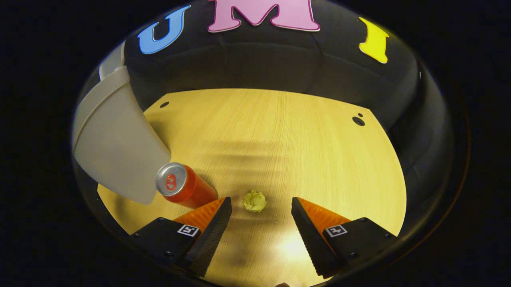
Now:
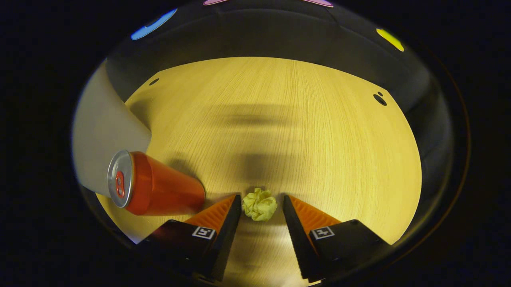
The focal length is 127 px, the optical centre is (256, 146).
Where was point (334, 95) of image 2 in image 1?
[316, 122]
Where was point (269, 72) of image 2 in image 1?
[264, 105]
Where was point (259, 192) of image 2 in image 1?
[255, 193]
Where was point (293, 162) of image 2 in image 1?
[279, 174]
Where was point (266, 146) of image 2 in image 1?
[260, 164]
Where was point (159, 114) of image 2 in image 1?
[176, 137]
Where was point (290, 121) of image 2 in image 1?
[278, 146]
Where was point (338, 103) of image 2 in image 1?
[318, 129]
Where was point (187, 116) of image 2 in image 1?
[201, 141]
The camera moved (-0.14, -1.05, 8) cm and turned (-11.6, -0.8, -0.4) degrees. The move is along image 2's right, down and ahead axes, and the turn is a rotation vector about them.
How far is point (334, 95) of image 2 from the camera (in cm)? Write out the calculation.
Same point in image 1: (316, 122)
Lens distortion: too large to triangulate
Depth by eye ≈ 23.7 cm
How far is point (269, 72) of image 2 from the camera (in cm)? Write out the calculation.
Same point in image 1: (264, 105)
Lens distortion: too large to triangulate
Depth by eye ≈ 28.0 cm
